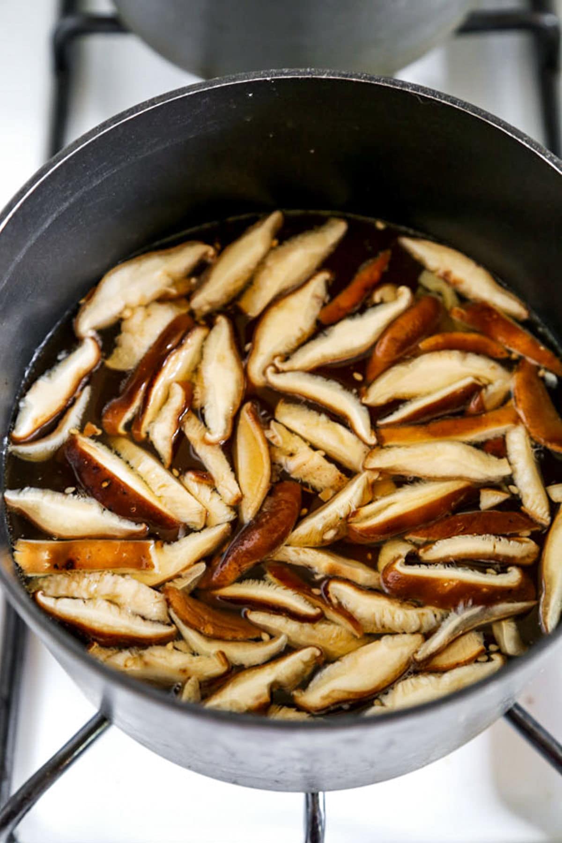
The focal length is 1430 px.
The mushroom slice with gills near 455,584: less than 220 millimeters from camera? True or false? False.
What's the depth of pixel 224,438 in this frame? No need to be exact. 483 millimeters.
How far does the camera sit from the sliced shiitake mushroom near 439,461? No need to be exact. 477 millimeters.
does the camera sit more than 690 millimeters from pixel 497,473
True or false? False.
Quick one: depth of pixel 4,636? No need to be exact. 479 millimeters.
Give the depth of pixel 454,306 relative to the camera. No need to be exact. 517 millimeters.
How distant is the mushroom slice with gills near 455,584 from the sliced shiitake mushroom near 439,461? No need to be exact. 45 millimeters.
